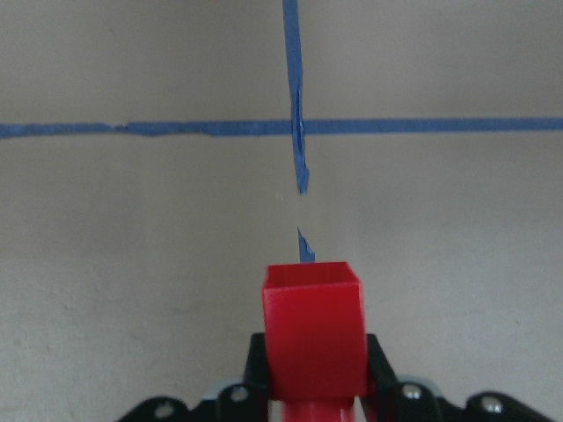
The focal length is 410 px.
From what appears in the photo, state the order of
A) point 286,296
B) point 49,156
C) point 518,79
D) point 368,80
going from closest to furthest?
point 286,296 < point 49,156 < point 368,80 < point 518,79

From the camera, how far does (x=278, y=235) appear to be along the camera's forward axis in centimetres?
26.1

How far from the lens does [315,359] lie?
125 mm

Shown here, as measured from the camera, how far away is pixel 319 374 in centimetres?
12.5

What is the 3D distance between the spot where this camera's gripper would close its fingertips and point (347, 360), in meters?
0.038

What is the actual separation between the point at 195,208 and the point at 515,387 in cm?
25.9

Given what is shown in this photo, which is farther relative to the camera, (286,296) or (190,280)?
(190,280)

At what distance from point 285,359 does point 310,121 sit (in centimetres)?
17.4

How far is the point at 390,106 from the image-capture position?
0.275m

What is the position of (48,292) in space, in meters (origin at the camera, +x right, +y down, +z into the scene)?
(-0.139, 0.049, 0.237)

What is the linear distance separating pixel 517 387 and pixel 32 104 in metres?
0.371

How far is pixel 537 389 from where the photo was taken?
0.964ft

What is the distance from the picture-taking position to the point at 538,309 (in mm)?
295

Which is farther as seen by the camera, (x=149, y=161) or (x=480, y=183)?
(x=480, y=183)

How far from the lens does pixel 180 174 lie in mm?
251

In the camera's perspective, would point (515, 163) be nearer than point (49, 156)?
No

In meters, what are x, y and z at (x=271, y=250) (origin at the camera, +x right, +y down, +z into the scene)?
(-0.010, 0.027, 0.260)

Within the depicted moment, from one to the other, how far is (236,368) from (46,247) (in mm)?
135

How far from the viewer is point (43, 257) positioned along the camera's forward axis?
23.7 cm

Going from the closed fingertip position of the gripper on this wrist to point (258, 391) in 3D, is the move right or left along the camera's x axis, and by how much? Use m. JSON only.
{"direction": "left", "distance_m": 0.019}

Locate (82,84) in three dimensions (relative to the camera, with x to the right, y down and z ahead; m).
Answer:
(-0.122, -0.073, 0.241)

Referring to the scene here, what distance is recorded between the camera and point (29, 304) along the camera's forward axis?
23.5 centimetres

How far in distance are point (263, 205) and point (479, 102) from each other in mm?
171

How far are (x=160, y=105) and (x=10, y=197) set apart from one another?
10.1 cm

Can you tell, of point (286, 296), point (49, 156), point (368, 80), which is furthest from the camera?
point (368, 80)

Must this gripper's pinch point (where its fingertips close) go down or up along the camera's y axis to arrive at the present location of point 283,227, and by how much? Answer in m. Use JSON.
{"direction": "up", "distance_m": 0.048}

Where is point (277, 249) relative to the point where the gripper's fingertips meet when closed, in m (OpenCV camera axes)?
(-0.017, -0.034, 0.101)
